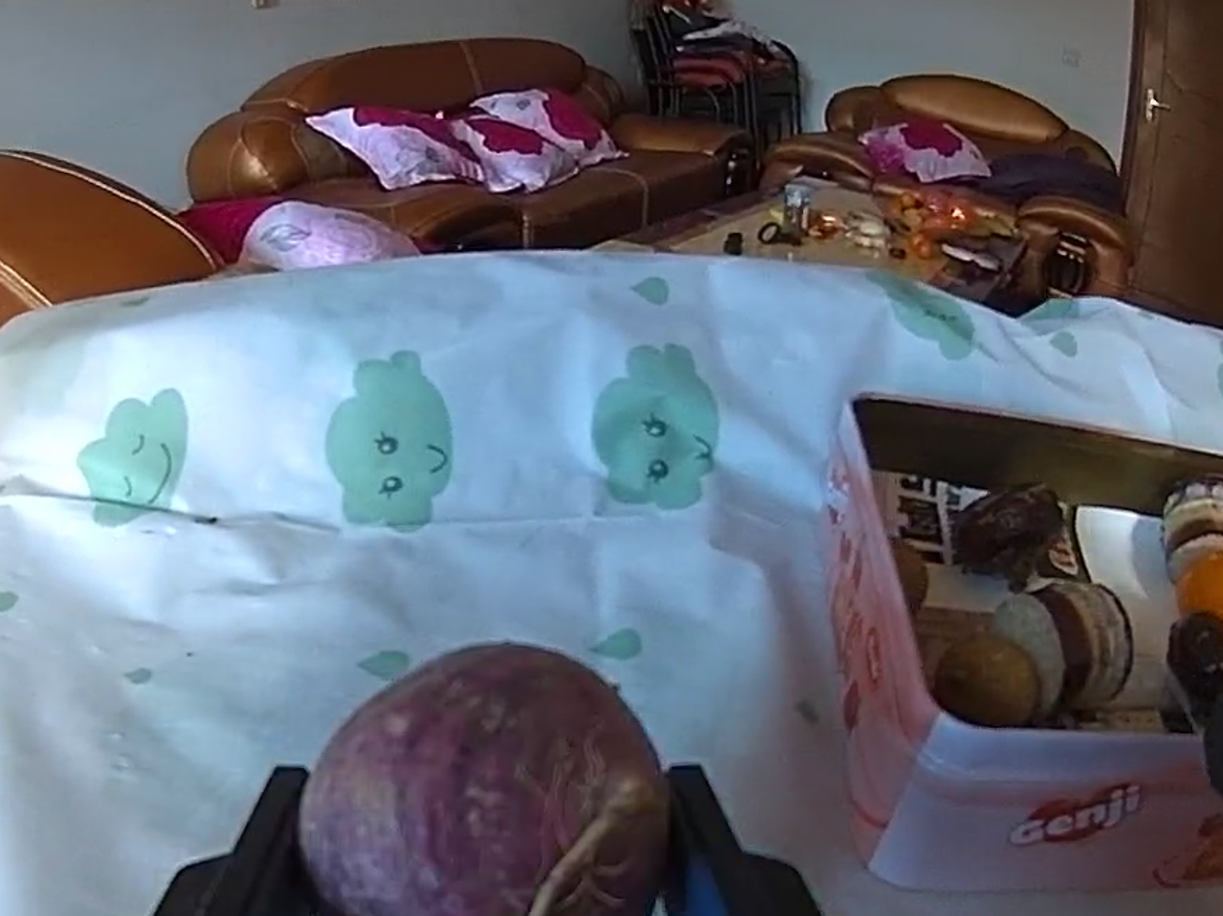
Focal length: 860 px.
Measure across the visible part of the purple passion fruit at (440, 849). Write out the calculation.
Actual span ~ 4.3 cm
Edge pixels: (309, 881), (668, 794)
Span in pixels = sqrt((668 - 309)**2 + (881 - 794)**2) = 369 px
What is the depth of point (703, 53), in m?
3.35
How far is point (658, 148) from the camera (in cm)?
309.4
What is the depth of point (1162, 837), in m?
0.14
